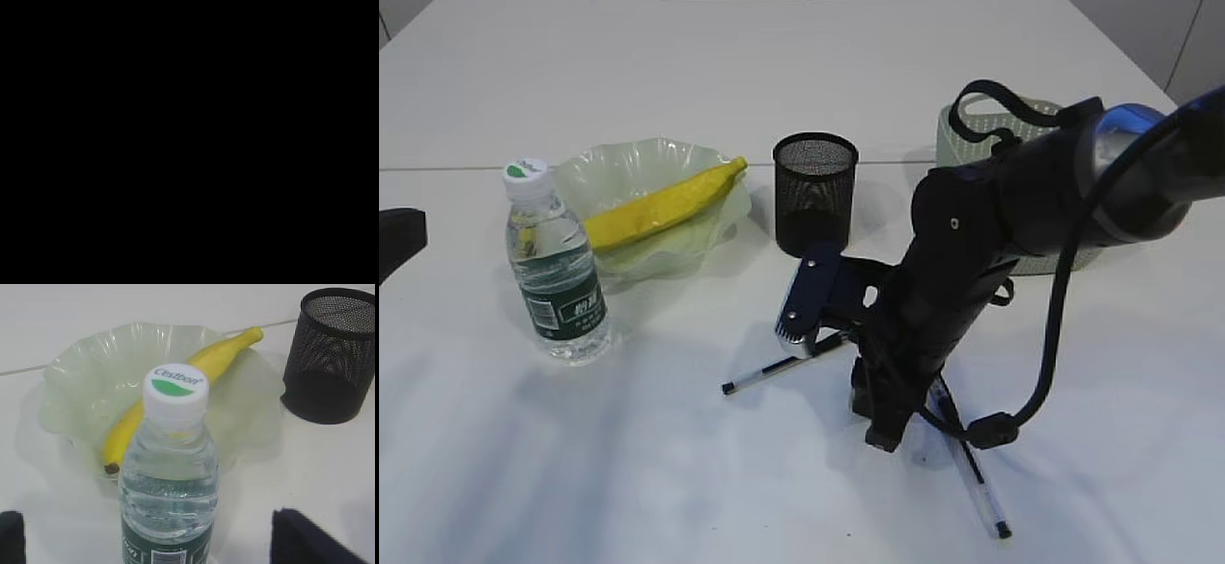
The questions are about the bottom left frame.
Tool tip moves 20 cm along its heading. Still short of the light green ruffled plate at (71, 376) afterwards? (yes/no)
yes

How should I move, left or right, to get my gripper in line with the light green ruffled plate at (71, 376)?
left

